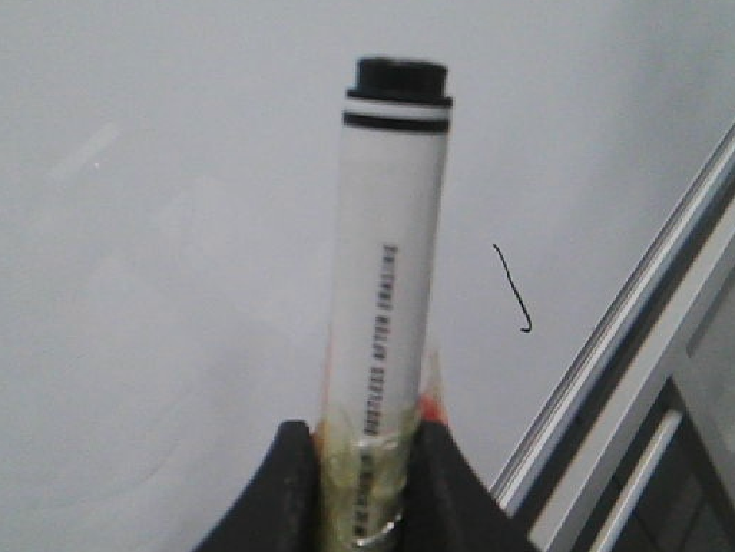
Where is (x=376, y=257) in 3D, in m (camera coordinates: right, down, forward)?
(0.001, -0.002, 0.094)

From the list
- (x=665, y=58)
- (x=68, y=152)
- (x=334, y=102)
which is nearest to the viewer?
(x=68, y=152)

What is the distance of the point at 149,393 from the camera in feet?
0.710

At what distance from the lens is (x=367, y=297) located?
0.314 feet

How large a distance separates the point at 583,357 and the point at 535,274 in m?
0.063

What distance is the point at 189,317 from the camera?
0.222 m

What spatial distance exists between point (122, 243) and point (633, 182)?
10.56 inches

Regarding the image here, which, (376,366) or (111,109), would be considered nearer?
(376,366)

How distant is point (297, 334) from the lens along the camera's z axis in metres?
0.248

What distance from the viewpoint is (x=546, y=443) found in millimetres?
342

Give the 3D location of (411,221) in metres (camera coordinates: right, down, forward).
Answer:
(0.006, -0.007, 0.093)

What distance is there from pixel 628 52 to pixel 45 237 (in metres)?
0.286

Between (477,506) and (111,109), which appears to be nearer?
(477,506)

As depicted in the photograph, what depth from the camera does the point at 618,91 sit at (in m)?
0.350

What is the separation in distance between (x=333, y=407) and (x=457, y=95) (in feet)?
0.678

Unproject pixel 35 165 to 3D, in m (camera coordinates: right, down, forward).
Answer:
(-0.088, -0.029, 0.189)

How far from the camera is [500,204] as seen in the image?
0.306m

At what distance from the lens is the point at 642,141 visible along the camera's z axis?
0.370 m

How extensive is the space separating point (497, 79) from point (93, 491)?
0.215 metres

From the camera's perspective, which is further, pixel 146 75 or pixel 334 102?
pixel 334 102

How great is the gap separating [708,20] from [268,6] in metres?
0.286

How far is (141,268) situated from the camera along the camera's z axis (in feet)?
0.689

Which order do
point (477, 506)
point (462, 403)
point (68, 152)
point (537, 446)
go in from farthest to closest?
point (537, 446), point (462, 403), point (68, 152), point (477, 506)
